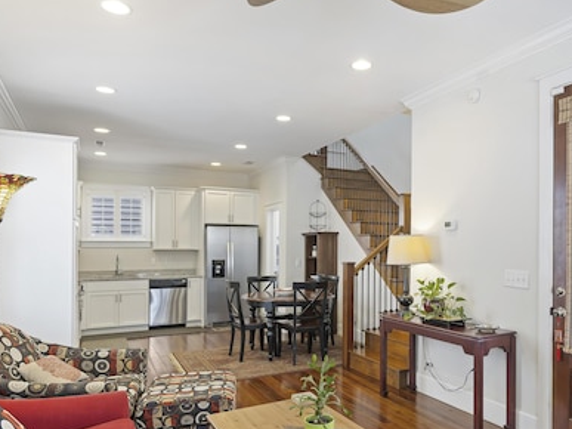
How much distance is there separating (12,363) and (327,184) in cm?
507

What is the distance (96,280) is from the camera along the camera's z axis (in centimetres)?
767

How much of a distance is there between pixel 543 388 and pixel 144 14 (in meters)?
3.68

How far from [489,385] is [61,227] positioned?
410 centimetres

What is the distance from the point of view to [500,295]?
333 cm

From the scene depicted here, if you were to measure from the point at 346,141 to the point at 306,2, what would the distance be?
15.6 feet

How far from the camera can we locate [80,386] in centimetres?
253

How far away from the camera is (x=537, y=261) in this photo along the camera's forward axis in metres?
3.03

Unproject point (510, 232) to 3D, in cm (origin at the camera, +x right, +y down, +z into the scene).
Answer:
(173, 14, 328)

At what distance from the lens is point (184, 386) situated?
10.1 feet

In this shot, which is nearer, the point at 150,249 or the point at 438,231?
the point at 438,231

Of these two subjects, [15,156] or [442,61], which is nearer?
[442,61]

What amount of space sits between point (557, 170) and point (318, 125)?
10.2ft

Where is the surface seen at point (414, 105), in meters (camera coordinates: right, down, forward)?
(1.28, -1.06, 4.43)

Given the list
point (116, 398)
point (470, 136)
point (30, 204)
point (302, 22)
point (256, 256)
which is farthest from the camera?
point (256, 256)

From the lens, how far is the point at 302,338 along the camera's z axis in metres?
6.41

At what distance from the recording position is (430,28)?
10.1 feet

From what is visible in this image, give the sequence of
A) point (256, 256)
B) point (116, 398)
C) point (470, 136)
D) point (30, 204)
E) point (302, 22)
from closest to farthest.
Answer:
point (116, 398) < point (302, 22) < point (470, 136) < point (30, 204) < point (256, 256)

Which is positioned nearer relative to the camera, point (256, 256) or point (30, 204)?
point (30, 204)

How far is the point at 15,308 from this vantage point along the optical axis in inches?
173

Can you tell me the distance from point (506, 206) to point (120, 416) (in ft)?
9.68

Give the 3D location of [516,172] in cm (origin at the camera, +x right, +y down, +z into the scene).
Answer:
(175, -32, 327)

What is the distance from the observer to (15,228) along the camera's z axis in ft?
14.6
